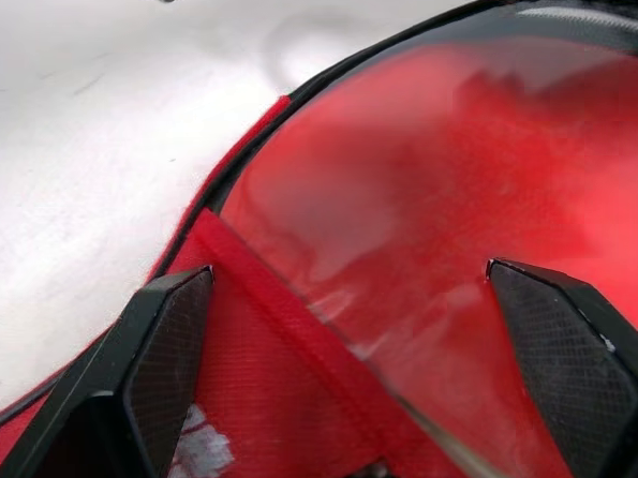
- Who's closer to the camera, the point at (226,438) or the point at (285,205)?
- The point at (226,438)
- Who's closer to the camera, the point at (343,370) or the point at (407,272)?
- The point at (343,370)
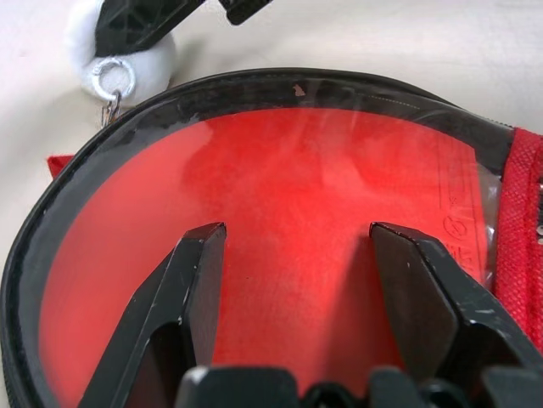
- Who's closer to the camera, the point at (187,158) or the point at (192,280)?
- The point at (192,280)
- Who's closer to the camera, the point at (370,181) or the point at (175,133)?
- The point at (370,181)
